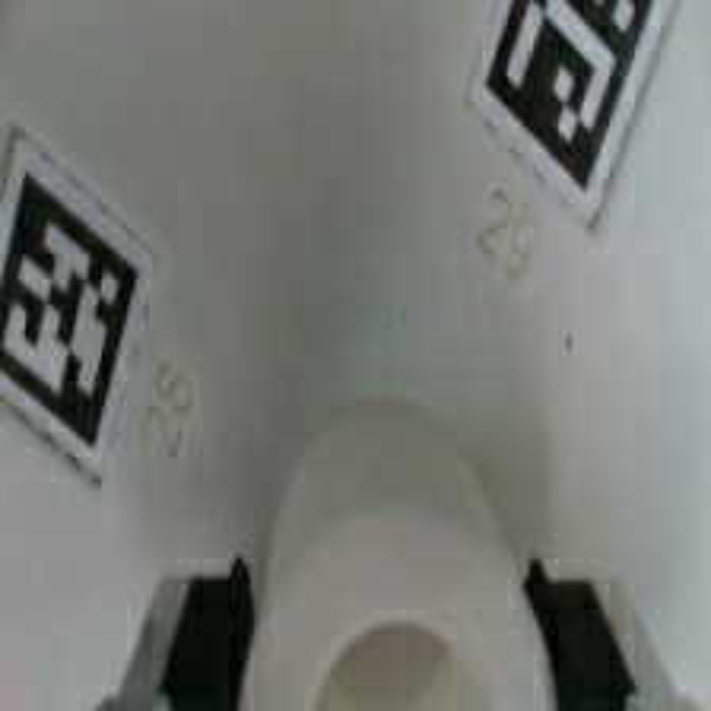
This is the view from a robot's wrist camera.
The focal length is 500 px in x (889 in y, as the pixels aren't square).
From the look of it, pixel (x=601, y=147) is 12 centimeters from the camera.
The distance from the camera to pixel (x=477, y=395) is 10 centimeters.
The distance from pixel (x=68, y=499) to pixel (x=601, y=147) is 14 centimeters.
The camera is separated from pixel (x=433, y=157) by 12 centimeters.
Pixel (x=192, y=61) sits 12 centimeters from the camera.
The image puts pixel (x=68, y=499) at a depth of 13 centimeters.
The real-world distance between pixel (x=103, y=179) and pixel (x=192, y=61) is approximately 3 centimeters.
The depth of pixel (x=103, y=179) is 12 centimeters.
